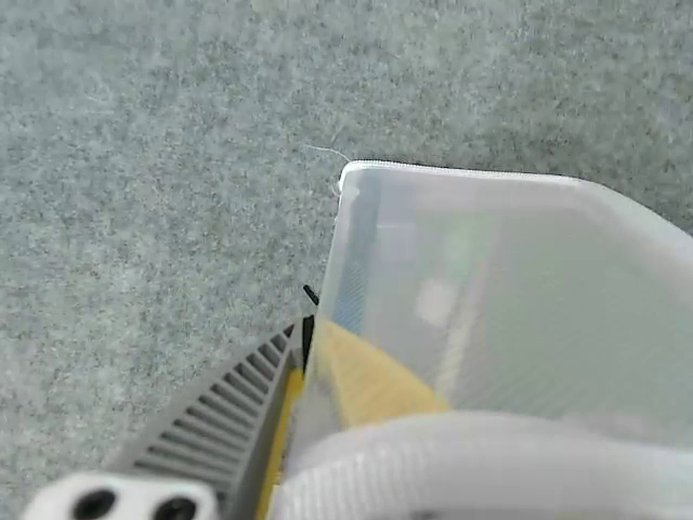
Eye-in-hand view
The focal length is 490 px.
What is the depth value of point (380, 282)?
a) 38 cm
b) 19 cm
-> b
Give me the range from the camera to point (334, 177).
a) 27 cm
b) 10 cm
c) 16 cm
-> a
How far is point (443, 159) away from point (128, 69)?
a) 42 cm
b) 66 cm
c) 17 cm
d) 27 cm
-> c
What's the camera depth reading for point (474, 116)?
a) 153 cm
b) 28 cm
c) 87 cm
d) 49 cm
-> b
